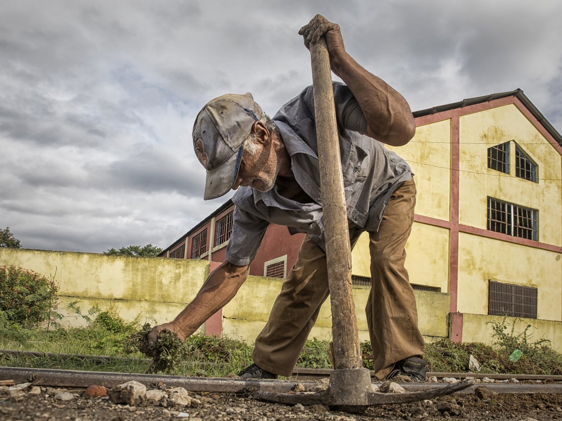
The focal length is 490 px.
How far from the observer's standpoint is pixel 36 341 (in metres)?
5.66

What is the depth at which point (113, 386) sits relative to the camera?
1.99 m

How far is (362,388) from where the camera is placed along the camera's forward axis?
2.00 m

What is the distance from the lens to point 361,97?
2.52m

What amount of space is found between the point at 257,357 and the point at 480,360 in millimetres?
5576

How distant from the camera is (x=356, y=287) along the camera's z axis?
10624 mm

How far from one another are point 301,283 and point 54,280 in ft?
28.8

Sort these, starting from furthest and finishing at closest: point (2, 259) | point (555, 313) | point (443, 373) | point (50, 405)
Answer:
point (555, 313) > point (2, 259) > point (443, 373) > point (50, 405)

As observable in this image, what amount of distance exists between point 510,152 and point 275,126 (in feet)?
54.2

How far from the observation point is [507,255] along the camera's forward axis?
1602 centimetres

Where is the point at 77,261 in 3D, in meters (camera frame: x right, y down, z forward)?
(-4.45, 1.11, 10.56)

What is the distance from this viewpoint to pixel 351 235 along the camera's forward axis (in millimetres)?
3394

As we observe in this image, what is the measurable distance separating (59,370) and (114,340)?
505 centimetres

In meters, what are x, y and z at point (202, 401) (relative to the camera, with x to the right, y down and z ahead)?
(-0.33, 0.81, 2.05)

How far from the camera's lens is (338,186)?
2272 mm

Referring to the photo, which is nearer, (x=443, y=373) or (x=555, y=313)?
(x=443, y=373)

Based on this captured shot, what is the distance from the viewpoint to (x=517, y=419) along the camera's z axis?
93.6 inches

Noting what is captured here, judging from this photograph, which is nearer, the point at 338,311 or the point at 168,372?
the point at 338,311

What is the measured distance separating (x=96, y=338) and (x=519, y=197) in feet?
48.8

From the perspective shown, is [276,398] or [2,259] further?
[2,259]

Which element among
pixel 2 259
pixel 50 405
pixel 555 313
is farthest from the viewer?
pixel 555 313

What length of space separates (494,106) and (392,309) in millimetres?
15782

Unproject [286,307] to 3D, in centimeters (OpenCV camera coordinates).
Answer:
(4, 66, 331)
